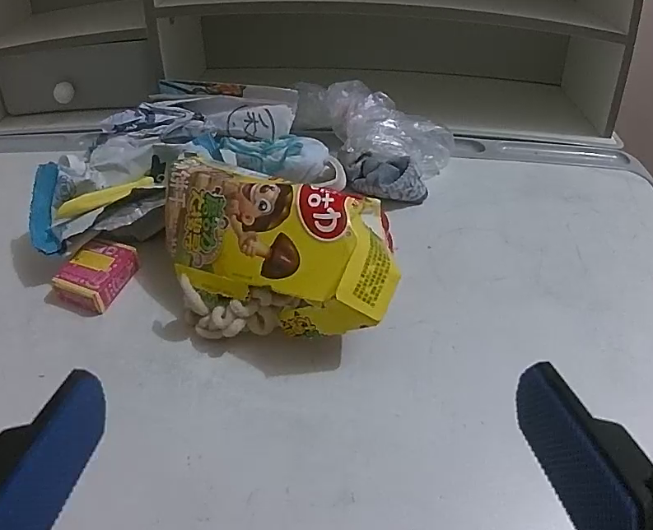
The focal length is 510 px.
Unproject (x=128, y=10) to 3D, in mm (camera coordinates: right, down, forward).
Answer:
(-236, -301, 513)

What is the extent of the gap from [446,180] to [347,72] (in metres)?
0.259

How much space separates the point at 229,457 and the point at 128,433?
5.8 cm

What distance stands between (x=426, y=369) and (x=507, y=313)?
0.073 m

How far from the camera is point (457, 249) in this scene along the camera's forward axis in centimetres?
35.8

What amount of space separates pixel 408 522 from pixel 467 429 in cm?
6.2

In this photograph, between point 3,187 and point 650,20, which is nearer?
point 3,187

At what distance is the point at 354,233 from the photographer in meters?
0.258

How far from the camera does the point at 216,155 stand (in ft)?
1.212

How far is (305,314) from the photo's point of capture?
26.7cm

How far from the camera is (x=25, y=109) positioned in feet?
1.743

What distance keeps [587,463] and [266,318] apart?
21.9cm

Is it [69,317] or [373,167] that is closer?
[69,317]

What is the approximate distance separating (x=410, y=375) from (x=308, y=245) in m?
0.094

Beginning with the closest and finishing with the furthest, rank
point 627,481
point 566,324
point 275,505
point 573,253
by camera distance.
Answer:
point 627,481 < point 275,505 < point 566,324 < point 573,253

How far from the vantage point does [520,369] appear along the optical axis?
280 millimetres

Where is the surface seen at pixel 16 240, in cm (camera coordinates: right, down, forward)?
(-25.8, -1.7, 36.4)

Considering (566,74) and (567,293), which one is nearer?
(567,293)

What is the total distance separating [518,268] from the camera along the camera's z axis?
34.4 cm

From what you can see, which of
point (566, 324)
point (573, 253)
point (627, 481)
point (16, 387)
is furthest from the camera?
point (573, 253)

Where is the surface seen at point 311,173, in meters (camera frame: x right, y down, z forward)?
(-0.011, -0.070, 0.381)

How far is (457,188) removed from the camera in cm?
41.7

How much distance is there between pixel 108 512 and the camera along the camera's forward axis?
21.3 cm
